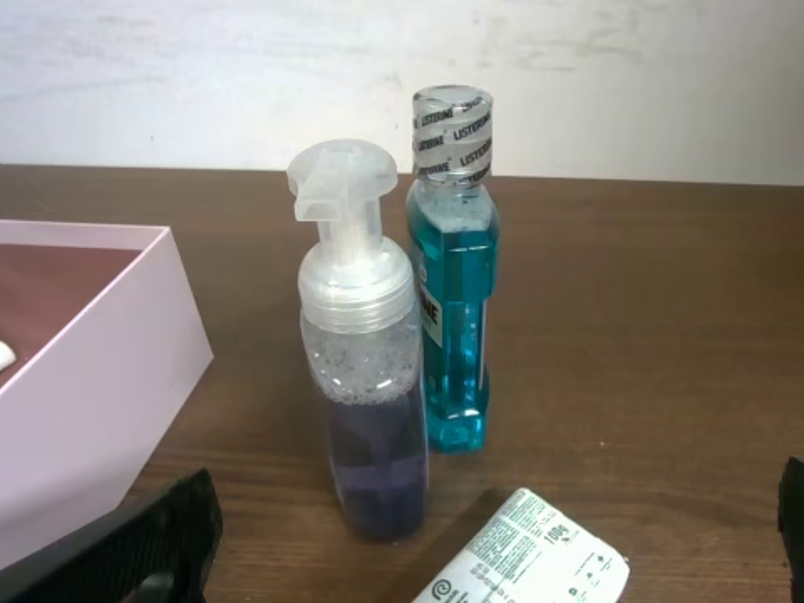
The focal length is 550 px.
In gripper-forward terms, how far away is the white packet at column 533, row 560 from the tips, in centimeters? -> 7.6cm more.
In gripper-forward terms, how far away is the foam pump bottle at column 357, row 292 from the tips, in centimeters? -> 9.4cm more.
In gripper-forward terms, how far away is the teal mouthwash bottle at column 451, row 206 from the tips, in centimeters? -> 13.8cm more.
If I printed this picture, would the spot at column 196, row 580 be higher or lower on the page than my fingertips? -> The spot at column 196, row 580 is lower in the picture.
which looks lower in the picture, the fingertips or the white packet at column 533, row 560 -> The white packet at column 533, row 560 is lower in the picture.
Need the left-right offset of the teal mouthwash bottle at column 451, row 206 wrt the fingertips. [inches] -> Best guess: 0.4in left.
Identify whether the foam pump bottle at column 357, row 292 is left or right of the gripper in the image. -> The answer is left.
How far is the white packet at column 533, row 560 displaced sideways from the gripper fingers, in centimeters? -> Looks like 2.1cm right.
